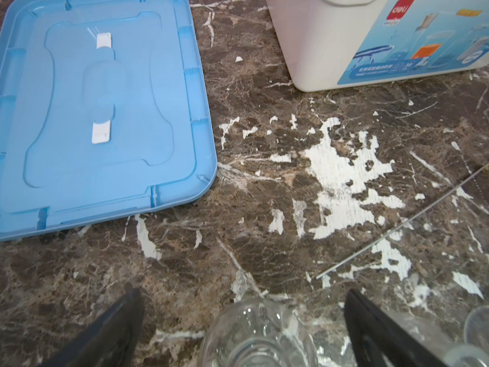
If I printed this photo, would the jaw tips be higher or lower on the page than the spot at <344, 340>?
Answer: Higher
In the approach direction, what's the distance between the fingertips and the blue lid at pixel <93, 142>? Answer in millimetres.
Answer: About 162 mm
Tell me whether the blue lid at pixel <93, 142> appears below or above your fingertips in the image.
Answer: Above
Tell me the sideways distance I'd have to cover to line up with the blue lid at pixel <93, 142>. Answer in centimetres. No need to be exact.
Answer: Left by 16 cm
